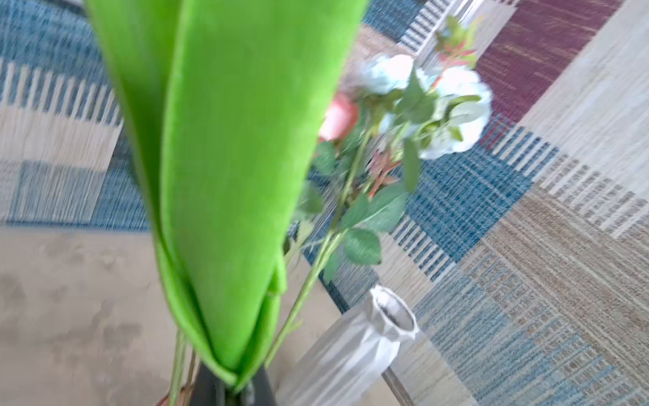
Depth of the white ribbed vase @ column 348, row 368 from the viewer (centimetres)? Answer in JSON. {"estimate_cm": 51.1}
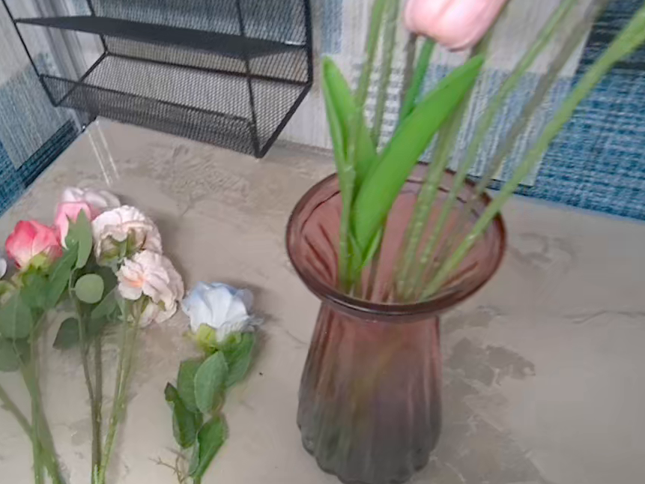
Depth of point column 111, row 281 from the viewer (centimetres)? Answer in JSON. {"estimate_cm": 47.9}
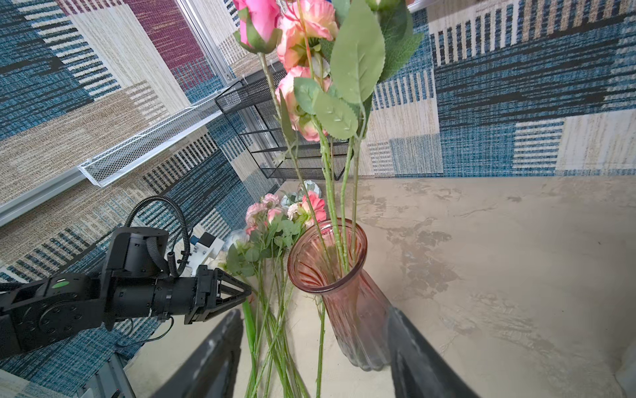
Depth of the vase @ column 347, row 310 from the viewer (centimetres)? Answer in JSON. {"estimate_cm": 26.5}
